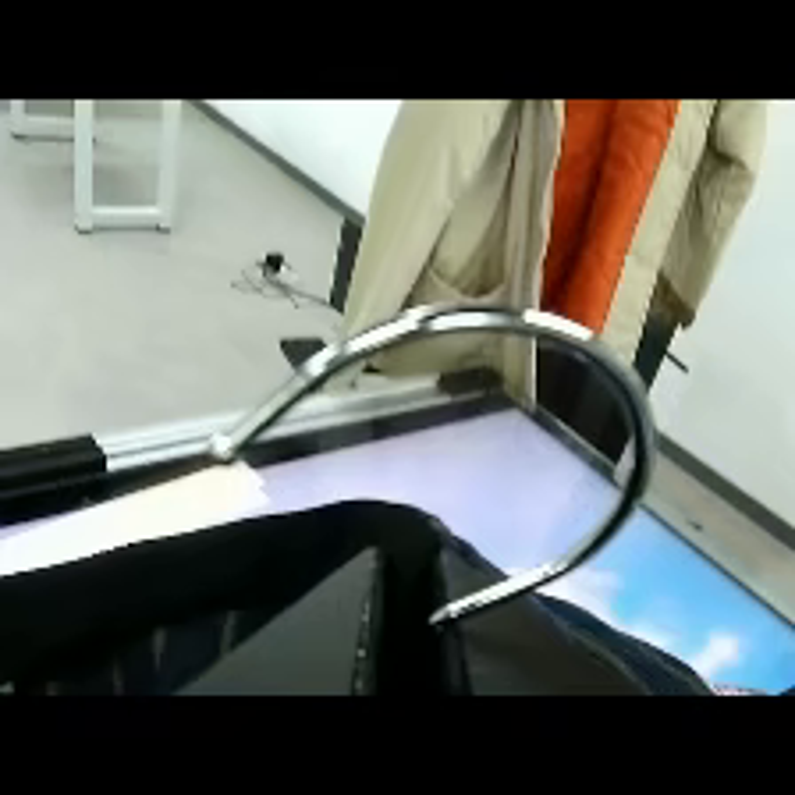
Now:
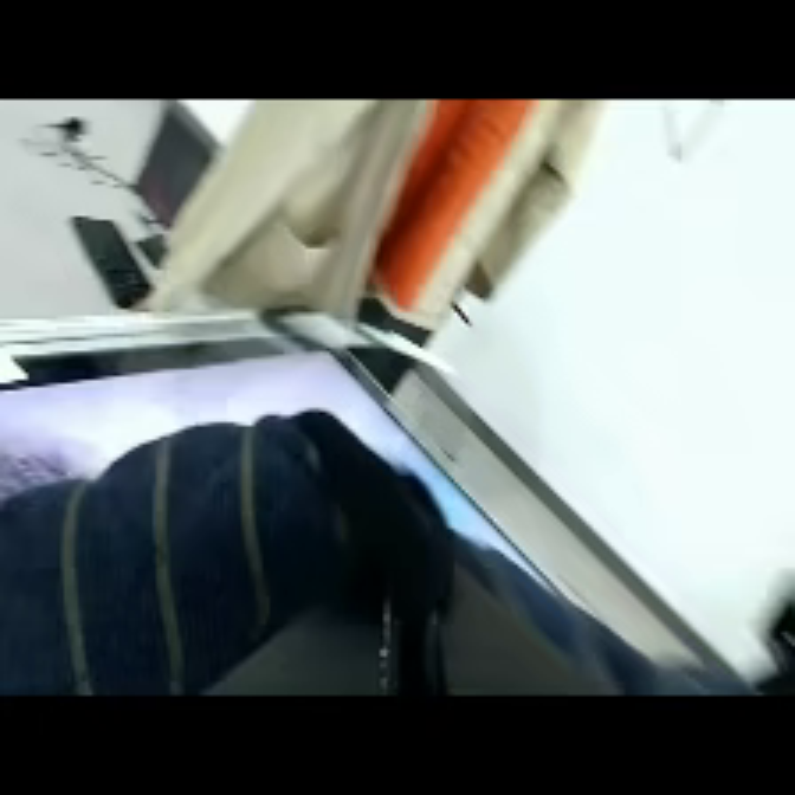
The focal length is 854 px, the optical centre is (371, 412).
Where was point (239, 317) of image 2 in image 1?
[416, 386]
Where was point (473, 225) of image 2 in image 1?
[649, 237]
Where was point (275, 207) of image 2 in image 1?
[426, 259]
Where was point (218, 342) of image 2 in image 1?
[394, 413]
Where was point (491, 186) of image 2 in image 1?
[660, 190]
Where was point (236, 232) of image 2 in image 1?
[391, 296]
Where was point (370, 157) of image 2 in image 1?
[518, 191]
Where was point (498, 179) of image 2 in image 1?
[667, 181]
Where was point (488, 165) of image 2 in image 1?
[651, 168]
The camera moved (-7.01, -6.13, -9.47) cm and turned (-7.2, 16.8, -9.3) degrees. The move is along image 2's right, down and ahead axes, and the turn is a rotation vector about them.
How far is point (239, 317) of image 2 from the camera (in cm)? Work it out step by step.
Match in image 1: (416, 386)
Lens distortion: small
With the camera's turn undone = (416, 386) rotated by (7.2, -16.8, 9.3) degrees = (174, 262)
Disparity in x = 174 - 239 = -65 px
Pixels from centre = 174 - 371 = -197 px
Depth = (focal length * move right - pixels from centre * move ahead) / disparity = (854 * (-7.01) - (-197) * (-9.47)) / (-65) = (-5986.54 - 1865.59) / (-65) = -7852.13 / (-65) = 120.8 cm
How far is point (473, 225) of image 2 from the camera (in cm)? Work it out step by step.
Match in image 1: (649, 237)
Lens distortion: small
With the camera's turn undone = (649, 237) rotated by (7.2, -16.8, 9.3) degrees = (427, 161)
Disparity in y = 161 - 225 = -64 px
Pixels from centre = 161 - 412 = -251 px
Depth = (focal length * move down - pixels from centre * move ahead) / disparity = (854 * (-6.13) - (-251) * (-9.47)) / (-64) = (-5235.02 - 2376.97) / (-64) = -7611.99 / (-64) = 118.9 cm
